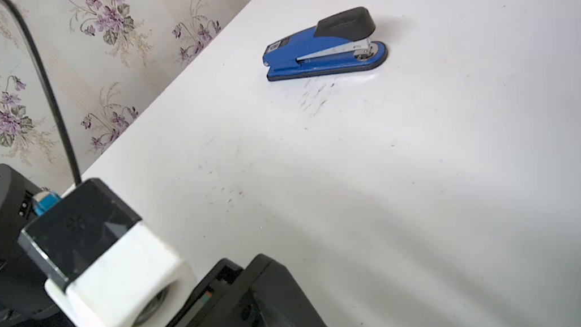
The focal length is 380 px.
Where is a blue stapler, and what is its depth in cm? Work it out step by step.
Pixel: (335, 47)
Endpoints: (269, 69), (371, 35)
Size in the image = √((371 − 269)² + (69 − 35)²) = 108 px
Physical size ≈ 13.4 cm
Depth = focal length × physical size ÷ size in the image = 380 × 13.4 ÷ 108 = 47.1 cm
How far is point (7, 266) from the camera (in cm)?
18.1
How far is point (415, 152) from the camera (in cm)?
36.5
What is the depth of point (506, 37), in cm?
38.8
